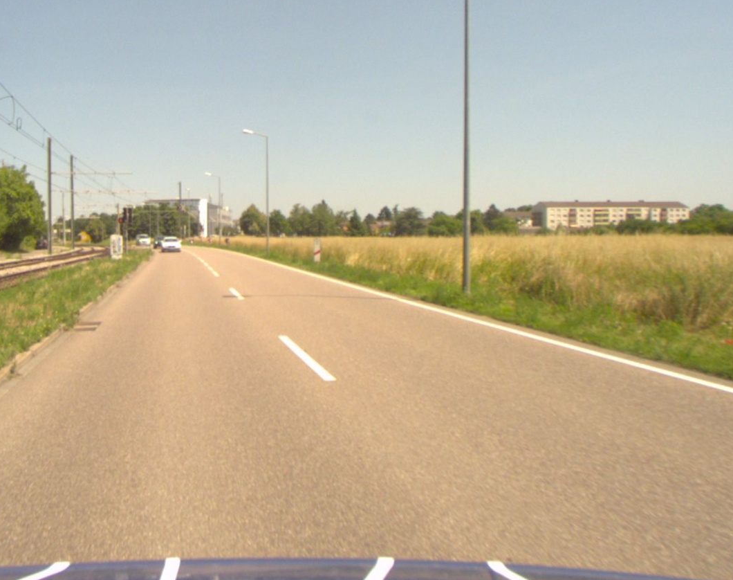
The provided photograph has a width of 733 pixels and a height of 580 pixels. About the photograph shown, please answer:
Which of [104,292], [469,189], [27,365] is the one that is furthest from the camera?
[104,292]

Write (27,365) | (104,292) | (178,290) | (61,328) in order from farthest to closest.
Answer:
(178,290), (104,292), (61,328), (27,365)

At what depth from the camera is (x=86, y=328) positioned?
11.0 meters

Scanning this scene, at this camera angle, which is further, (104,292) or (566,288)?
(104,292)

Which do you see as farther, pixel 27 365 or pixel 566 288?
pixel 566 288

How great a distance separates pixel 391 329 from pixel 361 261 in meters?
14.9

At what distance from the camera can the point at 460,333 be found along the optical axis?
1140 centimetres

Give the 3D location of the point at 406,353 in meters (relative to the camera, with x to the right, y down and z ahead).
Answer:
(0.41, 0.87, 9.37)

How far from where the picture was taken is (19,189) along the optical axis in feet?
216

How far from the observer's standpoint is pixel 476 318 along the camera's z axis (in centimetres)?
1295

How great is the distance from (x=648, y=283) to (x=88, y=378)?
9995 millimetres

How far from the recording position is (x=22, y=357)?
7.49 meters

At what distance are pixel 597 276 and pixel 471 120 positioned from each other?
3926mm

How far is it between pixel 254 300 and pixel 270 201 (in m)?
28.2

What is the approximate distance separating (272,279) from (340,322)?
1060 cm

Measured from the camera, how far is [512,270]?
55.2 ft

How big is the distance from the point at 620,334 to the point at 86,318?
9313mm

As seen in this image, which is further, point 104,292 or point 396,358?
point 104,292

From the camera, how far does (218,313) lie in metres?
13.3

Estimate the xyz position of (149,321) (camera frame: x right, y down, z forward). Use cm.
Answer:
(-438, 67, 1211)

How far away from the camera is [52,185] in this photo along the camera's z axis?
51.4m

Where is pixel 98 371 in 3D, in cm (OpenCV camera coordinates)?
(-337, 107, 745)

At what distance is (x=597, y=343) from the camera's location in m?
10.2
